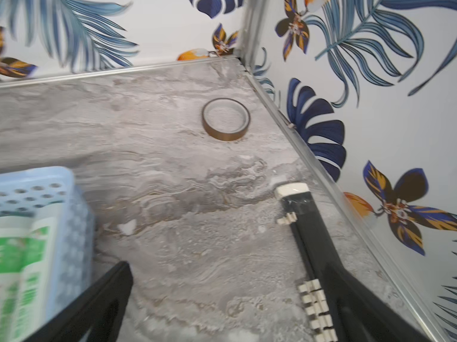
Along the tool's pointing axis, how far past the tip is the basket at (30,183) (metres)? 0.100 m
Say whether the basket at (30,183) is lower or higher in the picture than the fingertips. Higher
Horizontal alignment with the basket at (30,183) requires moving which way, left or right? Left
